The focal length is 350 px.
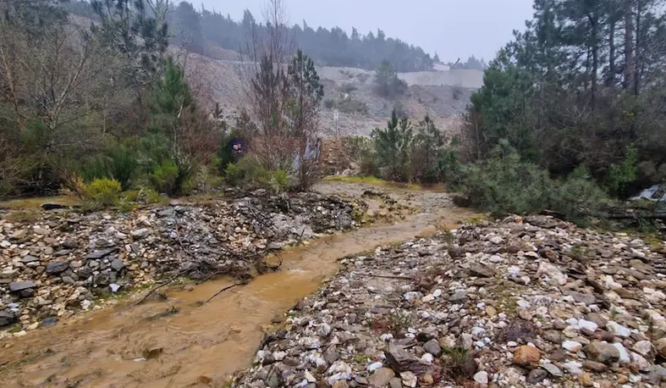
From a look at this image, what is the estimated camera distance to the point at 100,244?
5.10 meters

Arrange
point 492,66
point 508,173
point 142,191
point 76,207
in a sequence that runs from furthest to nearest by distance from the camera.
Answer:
point 492,66 > point 508,173 > point 142,191 > point 76,207

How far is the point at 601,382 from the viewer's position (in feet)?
6.51

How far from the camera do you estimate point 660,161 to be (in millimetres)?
9180

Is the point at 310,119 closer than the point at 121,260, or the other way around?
the point at 121,260

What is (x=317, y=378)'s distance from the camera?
2.44 m

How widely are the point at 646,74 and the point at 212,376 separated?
15572mm

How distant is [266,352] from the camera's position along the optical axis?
300 cm

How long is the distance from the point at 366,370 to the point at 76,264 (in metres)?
4.33

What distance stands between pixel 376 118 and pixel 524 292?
35777mm

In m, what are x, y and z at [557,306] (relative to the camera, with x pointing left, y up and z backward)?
(-1.78, -0.89, -2.77)

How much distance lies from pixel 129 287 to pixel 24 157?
4131mm

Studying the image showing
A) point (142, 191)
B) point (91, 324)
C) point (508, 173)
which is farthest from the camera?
point (508, 173)

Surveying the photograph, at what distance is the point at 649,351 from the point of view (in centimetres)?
220

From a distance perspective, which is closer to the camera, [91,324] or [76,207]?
[91,324]

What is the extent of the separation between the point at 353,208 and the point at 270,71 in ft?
13.5

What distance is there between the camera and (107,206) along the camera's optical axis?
6151 millimetres

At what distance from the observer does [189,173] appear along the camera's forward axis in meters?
7.71

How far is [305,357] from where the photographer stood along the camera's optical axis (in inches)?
107

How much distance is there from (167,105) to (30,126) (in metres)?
2.57

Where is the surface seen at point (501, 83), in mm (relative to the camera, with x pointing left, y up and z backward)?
(-6820, 4475, -14155)

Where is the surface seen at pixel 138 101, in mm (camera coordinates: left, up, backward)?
(7563, 3602, -13628)

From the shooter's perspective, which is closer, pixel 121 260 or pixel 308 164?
pixel 121 260
